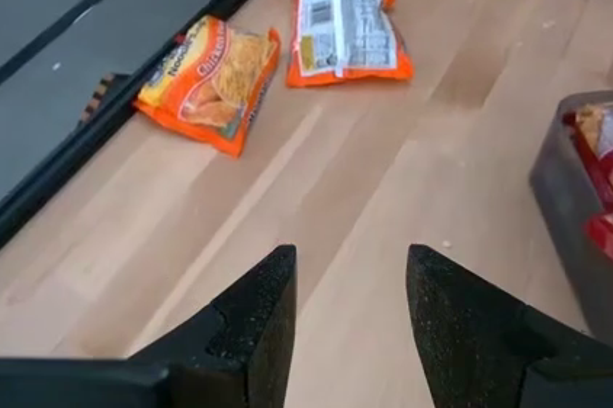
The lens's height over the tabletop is 35 centimeters.
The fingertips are 25 centimeters off the tabletop.
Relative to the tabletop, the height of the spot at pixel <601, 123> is 8 centimeters.
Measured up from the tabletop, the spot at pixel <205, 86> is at 3 centimeters.
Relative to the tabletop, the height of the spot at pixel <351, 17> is 3 centimeters.
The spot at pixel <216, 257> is 0 centimeters above the tabletop.
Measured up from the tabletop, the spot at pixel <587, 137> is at 8 centimeters.
